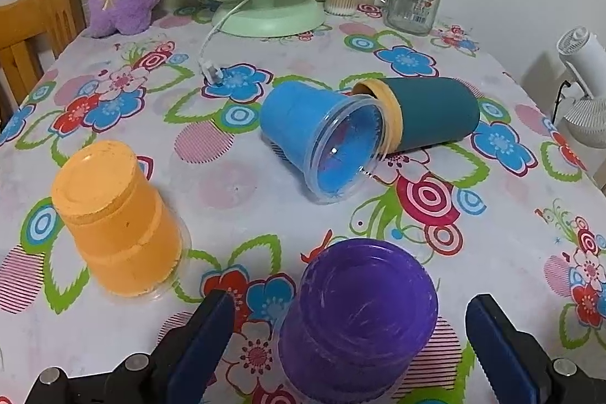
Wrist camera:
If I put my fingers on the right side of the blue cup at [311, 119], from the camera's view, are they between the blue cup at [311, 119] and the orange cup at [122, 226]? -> no
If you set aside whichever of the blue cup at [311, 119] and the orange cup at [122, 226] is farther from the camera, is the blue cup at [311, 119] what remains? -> no
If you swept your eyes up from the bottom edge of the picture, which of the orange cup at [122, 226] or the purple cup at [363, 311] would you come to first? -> the purple cup
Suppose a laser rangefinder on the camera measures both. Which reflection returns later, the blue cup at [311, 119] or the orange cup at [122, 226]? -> the blue cup
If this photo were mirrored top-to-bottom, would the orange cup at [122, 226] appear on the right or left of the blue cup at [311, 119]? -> left
